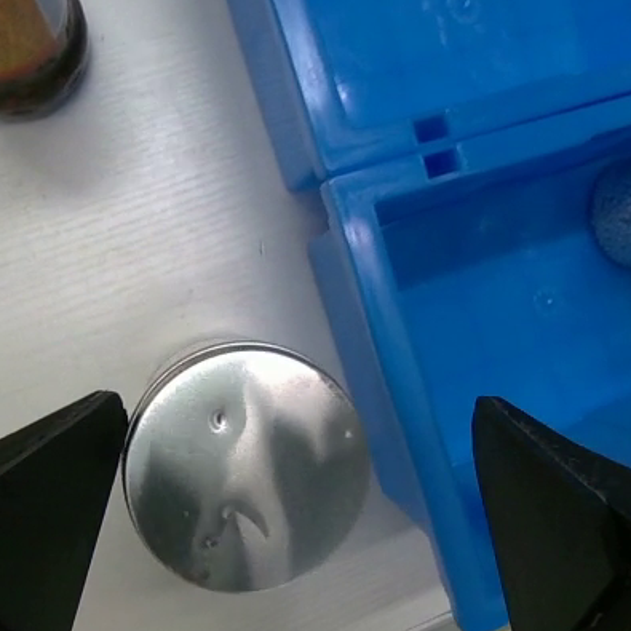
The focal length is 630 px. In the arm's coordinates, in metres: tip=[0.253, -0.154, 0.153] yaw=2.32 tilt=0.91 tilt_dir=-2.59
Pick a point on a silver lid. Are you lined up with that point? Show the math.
Silver lid: at (245, 456)
Spot straight below the gripper: (294, 408)
Error right in the image ≈ -0.012 m
Error up in the image ≈ -0.010 m
Image right, in the arm's axes = (cos(yaw), sin(yaw)) = (cos(2.32), sin(2.32)) = (-0.681, 0.732)
Image up, in the arm's axes = (-sin(yaw), cos(yaw)) = (-0.732, -0.681)
Move = error right × image right + error up × image up = -0.012 × (-0.681, 0.732) + (-0.010) × (-0.732, -0.681) = (0.015, -0.002) m
New position = tip + move = (0.253, -0.154) + (0.015, -0.002) = (0.268, -0.156) m
Length of the move = √(0.015² + (-0.002)²) = 0.015 m
Lined up (within 0.02 m)? 0.015 < 0.02, so yes
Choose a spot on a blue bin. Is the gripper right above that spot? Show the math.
Blue bin: at (491, 267)
Spot straight below the gripper: (294, 408)
Error right in the image ≈ 0.128 m
Error up in the image ≈ 0.053 m
Image right, in the arm's axes = (cos(yaw), sin(yaw)) = (cos(2.32), sin(2.32)) = (-0.681, 0.732)
Image up, in the arm's axes = (-sin(yaw), cos(yaw)) = (-0.732, -0.681)
Move = error right × image right + error up × image up = 0.128 × (-0.681, 0.732) + 0.053 × (-0.732, -0.681) = (-0.126, 0.058) m
New position = tip + move = (0.253, -0.154) + (-0.126, 0.058) = (0.127, -0.096) m
Length of the move = √((-0.126)² + 0.058²) = 0.139 m
Lined up (within 0.02 m)? 0.139 ≥ 0.02, so no
